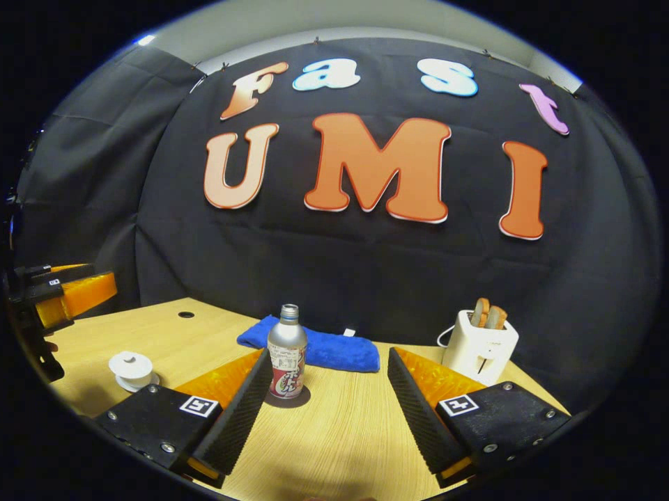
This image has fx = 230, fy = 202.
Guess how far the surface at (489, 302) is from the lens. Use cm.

about 48.3 centimeters

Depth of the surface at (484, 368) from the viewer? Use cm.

about 30.5 centimeters

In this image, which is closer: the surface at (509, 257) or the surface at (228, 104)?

the surface at (509, 257)

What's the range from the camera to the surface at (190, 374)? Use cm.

about 27.6 centimeters

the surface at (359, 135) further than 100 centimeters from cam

no

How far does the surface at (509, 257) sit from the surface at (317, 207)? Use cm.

about 52.6 centimeters

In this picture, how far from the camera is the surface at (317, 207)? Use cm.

about 53.0 centimeters

